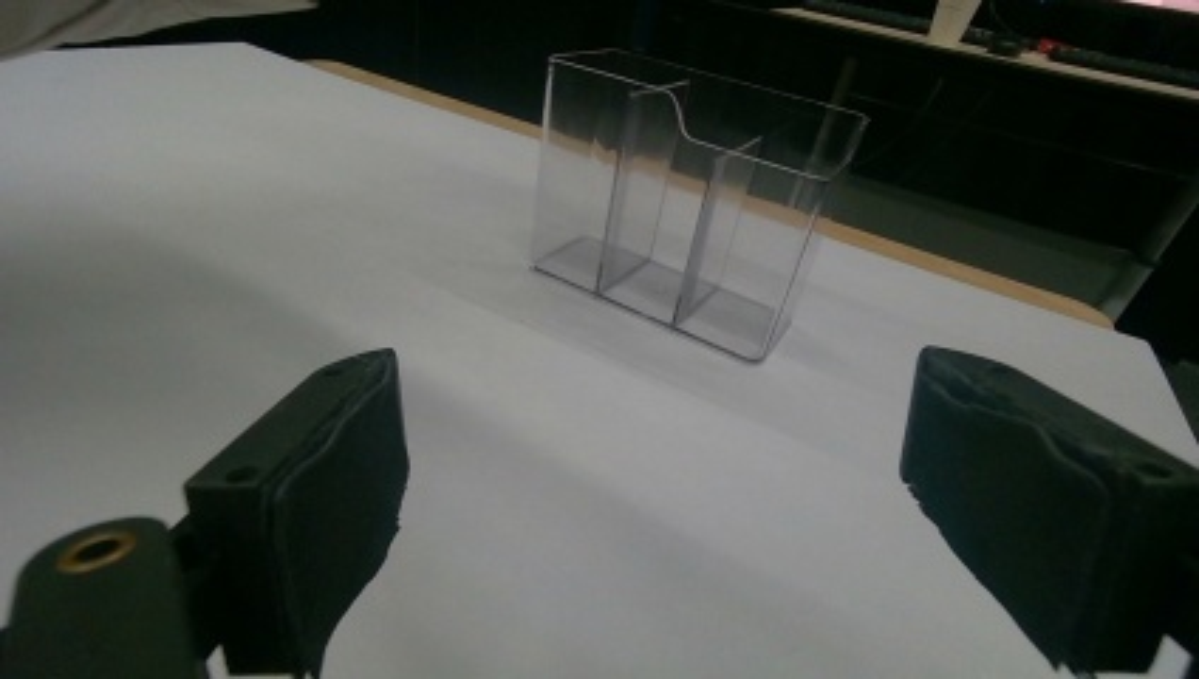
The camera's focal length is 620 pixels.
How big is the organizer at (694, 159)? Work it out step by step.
True span ≈ 12.5 cm
Edges: (543, 136), (809, 239)
Span in pixels = √((809 − 543)² + (239 − 136)²) = 285 px
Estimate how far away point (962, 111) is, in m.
1.52
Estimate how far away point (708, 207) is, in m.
0.25
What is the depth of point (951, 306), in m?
0.36
